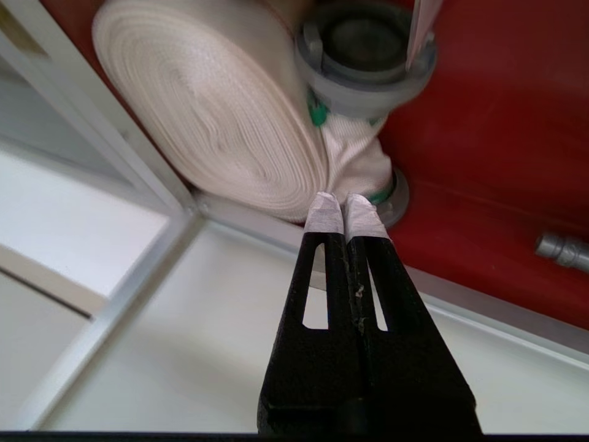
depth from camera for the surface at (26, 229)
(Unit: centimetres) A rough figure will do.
The camera is 66 centimetres from the surface at (26, 229).
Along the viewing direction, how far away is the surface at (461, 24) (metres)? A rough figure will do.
That's 0.31 metres.
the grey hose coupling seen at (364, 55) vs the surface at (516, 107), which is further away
The surface at (516, 107), I'd say.
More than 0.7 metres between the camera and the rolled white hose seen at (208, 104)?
No.
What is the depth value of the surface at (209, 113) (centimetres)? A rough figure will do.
Roughly 35 centimetres from the viewpoint.
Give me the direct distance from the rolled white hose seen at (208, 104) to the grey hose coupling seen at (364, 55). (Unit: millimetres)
Close to 134 millimetres.
